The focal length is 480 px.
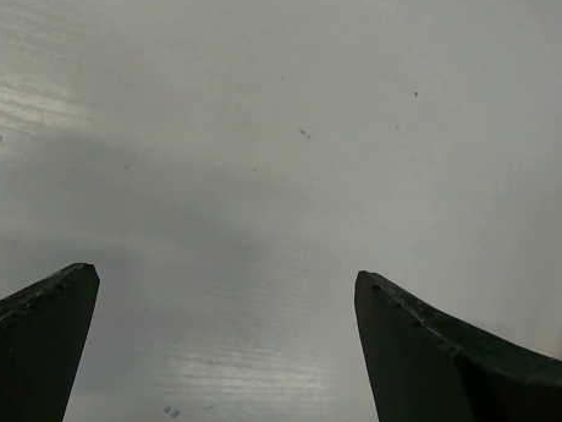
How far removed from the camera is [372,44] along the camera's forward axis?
0.878 feet

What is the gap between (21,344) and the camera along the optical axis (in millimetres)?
97

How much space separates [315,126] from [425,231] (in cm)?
10.0

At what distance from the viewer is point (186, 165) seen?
227 millimetres

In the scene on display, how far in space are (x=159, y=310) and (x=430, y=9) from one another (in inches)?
8.83

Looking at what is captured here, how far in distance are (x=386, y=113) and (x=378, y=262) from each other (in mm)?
86

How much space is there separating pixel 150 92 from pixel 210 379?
0.146 metres

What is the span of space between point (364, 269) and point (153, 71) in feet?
0.520

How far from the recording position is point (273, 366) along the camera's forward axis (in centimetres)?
26.1

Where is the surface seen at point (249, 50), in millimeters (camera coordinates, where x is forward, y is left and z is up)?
(235, 16, 78)

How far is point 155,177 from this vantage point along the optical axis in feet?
0.723

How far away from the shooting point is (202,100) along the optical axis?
22.7 cm

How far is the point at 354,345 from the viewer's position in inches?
11.23

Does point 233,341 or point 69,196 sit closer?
point 69,196

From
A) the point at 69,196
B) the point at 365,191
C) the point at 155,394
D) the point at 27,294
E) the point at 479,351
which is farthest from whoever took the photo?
the point at 365,191

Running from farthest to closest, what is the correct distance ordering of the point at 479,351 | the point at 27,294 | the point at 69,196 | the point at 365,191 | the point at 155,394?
the point at 365,191 > the point at 155,394 > the point at 69,196 > the point at 27,294 > the point at 479,351

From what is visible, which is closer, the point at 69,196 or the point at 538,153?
the point at 69,196

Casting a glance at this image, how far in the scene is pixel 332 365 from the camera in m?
0.279

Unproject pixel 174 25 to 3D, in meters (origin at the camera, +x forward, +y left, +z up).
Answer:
(0.217, 0.049, 0.085)

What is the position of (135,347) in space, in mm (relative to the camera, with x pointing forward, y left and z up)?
(224, 70, -66)

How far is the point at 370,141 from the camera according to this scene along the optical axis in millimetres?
274

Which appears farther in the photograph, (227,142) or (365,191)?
(365,191)

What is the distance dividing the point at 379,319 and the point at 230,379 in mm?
149
